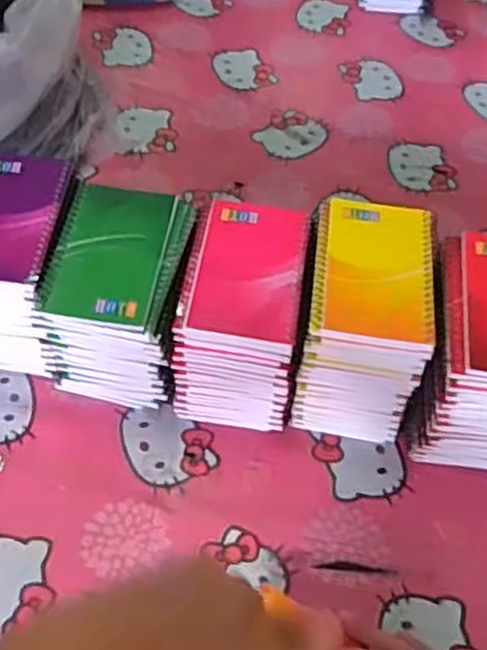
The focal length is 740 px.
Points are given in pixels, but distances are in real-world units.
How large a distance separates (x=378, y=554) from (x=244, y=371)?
0.590ft

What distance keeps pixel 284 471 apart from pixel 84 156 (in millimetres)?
410

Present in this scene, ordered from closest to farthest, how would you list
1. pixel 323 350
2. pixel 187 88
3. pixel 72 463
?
pixel 323 350 < pixel 72 463 < pixel 187 88

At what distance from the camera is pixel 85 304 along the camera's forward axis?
1.765 ft

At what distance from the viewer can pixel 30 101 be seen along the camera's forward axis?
2.442ft

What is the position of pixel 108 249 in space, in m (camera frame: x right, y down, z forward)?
(-0.104, -0.059, 0.567)

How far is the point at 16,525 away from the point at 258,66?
63.3 cm

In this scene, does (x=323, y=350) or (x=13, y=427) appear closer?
(x=323, y=350)

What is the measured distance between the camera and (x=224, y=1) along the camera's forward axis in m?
1.021

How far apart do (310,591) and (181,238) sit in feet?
0.946

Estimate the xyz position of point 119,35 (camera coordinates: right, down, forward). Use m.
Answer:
(-0.163, -0.380, 0.955)

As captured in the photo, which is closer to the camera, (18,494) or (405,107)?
(18,494)

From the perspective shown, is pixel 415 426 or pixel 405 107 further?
pixel 405 107

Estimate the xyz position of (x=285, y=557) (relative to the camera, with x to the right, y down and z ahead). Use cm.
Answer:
(3.3, 18.1, 58.7)

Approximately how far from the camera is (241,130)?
2.854 ft

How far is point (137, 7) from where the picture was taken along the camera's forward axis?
99.3 centimetres

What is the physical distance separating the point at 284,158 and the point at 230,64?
6.98 inches

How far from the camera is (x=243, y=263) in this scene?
0.577 m

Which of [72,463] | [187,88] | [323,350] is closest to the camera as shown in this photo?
[323,350]

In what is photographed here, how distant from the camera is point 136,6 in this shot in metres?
0.991

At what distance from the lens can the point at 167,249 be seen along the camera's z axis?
573 mm

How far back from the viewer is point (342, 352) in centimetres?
55.6

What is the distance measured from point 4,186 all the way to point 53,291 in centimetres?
11.4
